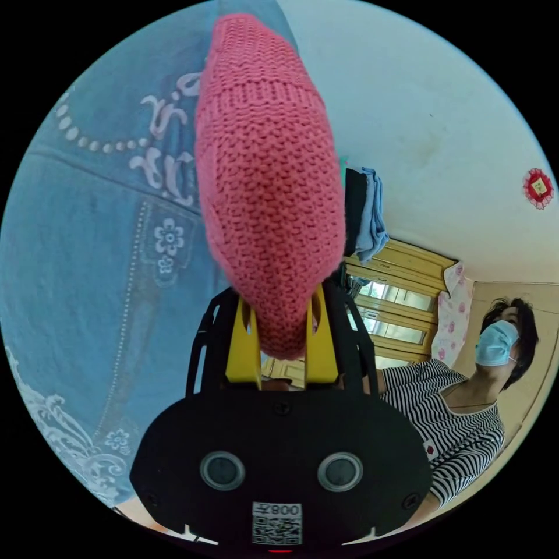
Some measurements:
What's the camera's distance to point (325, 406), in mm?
Roughly 47 mm from the viewpoint.
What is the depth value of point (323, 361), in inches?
Maybe 2.7 in.
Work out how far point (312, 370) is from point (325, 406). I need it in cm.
Estimated: 1.9 cm.
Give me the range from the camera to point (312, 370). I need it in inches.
It's about 2.6 in away.
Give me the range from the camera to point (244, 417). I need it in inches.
It's 1.7 in away.
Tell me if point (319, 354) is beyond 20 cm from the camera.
No
